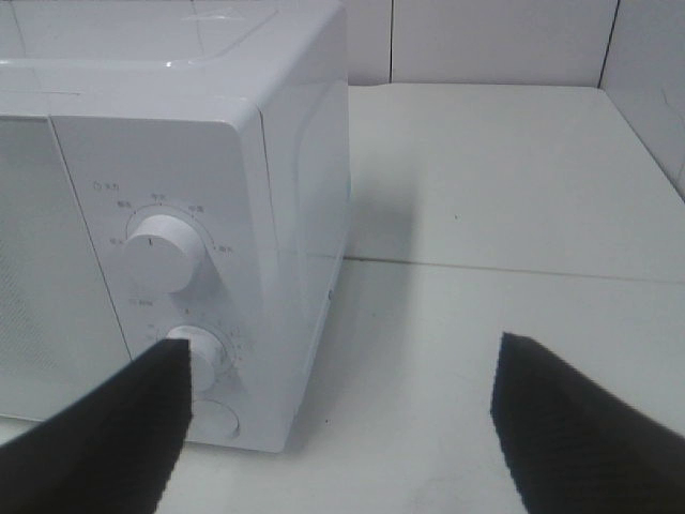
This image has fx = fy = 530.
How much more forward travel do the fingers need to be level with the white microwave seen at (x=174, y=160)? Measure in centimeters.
15.3 centimeters

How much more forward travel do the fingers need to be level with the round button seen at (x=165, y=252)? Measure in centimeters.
14.7 centimeters

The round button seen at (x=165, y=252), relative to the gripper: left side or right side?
left

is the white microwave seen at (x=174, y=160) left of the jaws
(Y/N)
Y

